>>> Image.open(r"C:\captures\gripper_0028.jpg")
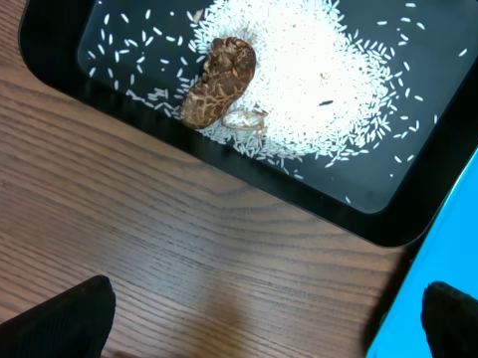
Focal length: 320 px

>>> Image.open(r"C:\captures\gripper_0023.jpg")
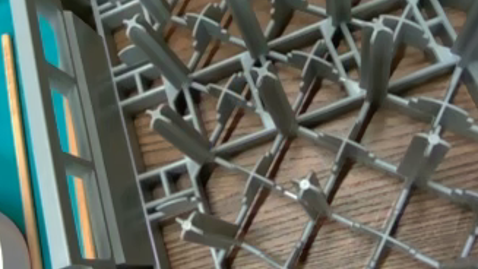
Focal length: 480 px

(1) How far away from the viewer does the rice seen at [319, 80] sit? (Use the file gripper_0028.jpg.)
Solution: Maybe 22.1 centimeters.
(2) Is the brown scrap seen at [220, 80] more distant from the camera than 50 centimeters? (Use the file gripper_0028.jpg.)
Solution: no
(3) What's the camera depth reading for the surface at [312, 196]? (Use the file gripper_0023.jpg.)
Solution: Roughly 24.4 centimeters from the viewpoint.
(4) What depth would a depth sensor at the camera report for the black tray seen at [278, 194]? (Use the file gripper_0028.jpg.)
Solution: 22.0 centimeters or so.
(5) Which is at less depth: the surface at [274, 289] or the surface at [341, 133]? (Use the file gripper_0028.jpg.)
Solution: Closer: the surface at [341, 133]
